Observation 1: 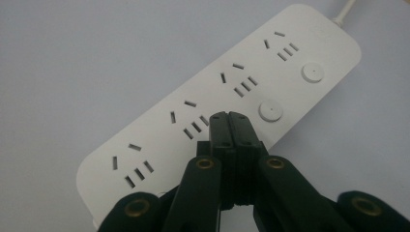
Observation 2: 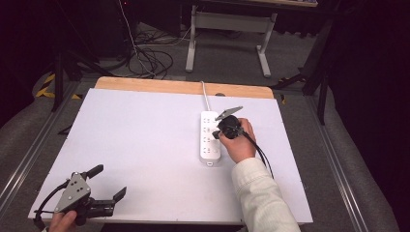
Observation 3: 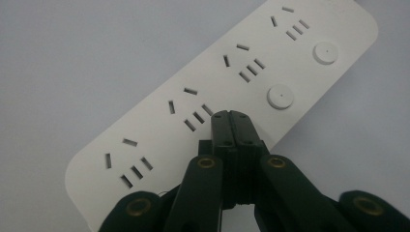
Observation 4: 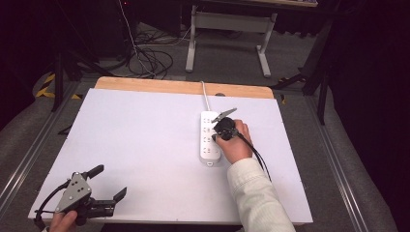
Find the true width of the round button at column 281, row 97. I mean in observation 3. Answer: About 14 millimetres
